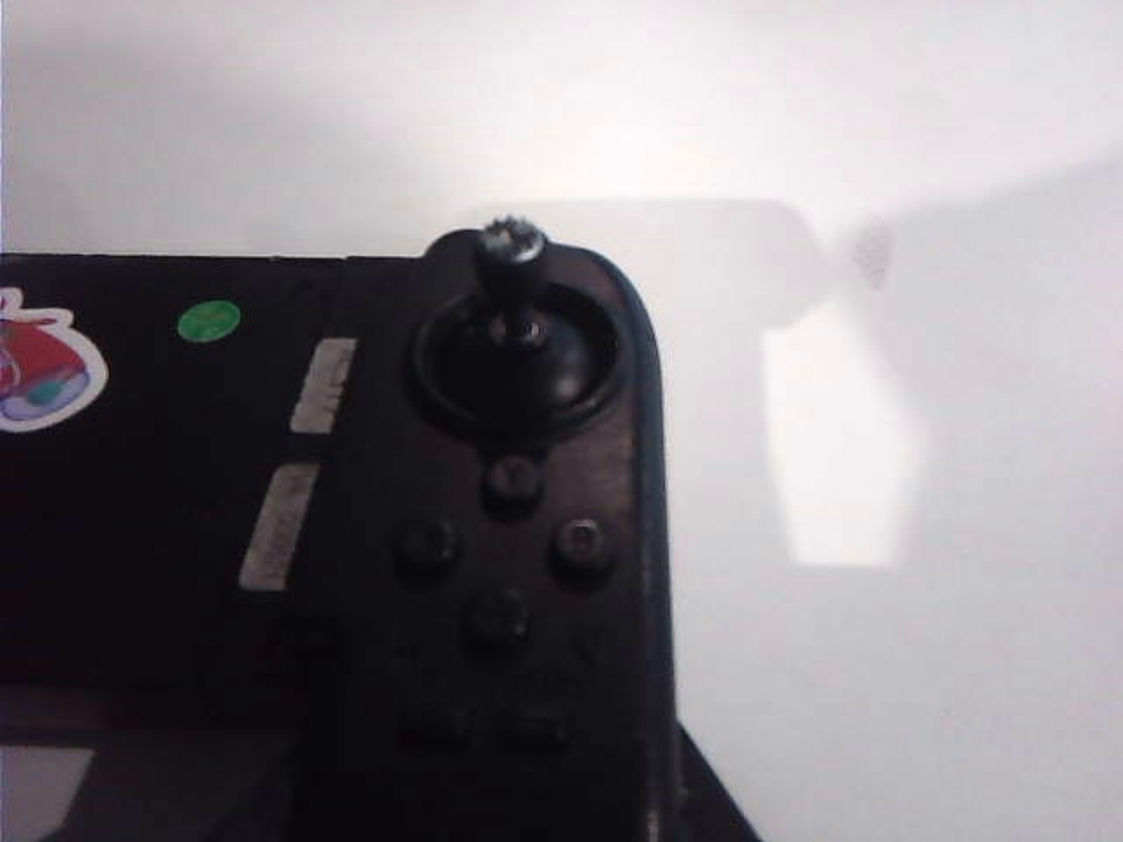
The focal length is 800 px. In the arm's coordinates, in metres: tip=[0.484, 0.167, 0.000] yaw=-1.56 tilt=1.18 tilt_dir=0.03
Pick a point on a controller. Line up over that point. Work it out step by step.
Controller: at (344, 499)
Spot straight below the gripper: (497, 729)
Offset right in the image: about -0.018 m
Offset up in the image: about 0.021 m
Image right, in the arm's axes = (cos(yaw), sin(yaw)) = (cos(-1.56), sin(-1.56)) = (0.011, -1.000)
Image up, in the arm's axes = (-sin(yaw), cos(yaw)) = (1.000, 0.011)
Move = offset right * image right + offset up * image up = -0.018 * (0.011, -1.000) + 0.021 * (1.000, 0.011) = (0.021, 0.018) m
Goal = tip + move = (0.484, 0.167) + (0.021, 0.018) = (0.505, 0.185) m
Distance to move = sqrt(0.021^2 + 0.018^2) = 0.028 m
Lined up before moving (within 0.02 m)? 0.028 >= 0.02, so no
